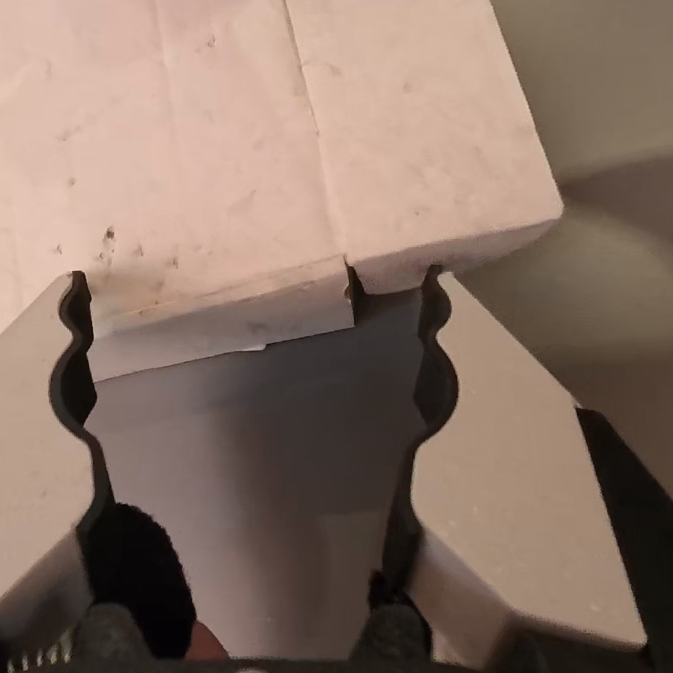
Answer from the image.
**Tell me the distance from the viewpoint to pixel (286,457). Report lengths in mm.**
approximately 179 millimeters

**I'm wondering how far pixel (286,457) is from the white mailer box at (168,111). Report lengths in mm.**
approximately 112 millimeters

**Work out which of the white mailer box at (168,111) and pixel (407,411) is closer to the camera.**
the white mailer box at (168,111)

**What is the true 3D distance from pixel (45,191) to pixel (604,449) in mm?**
approximately 148 millimeters

